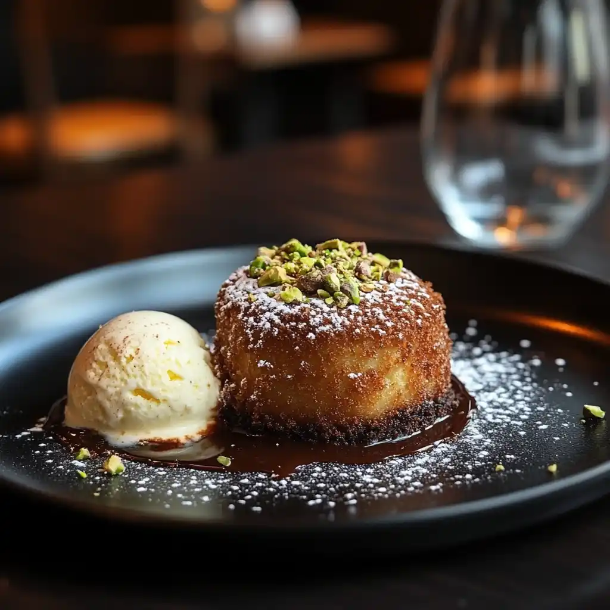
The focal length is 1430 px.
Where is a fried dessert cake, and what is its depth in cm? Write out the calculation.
Pixel: (330, 345)
Endpoints: (217, 327), (449, 365)
Size in the image = √((449 - 217)² + (365 - 327)²) = 235 px
True size ≈ 7.5 cm
Depth = focal length · true size / size in the image = 1430 · 7.5 / 235 = 45.6 cm
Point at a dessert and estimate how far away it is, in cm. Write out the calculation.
Pixel: (272, 370)
Endpoints: (49, 413), (449, 339)
Size in the image = √((449 - 49)² + (413 - 339)²) = 407 px
True size ≈ 12.9 cm
Depth = focal length · true size / size in the image = 1430 · 12.9 / 407 = 45.3 cm
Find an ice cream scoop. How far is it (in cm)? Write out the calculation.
Pixel: (144, 380)
Endpoints: (68, 384), (216, 378)
Size in the image = √((216 - 68)² + (384 - 378)²) = 148 px
True size ≈ 4.7 cm
Depth = focal length · true size / size in the image = 1430 · 4.7 / 148 = 45.4 cm
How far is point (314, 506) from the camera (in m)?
0.40
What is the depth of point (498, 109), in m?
0.63
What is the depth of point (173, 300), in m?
0.55
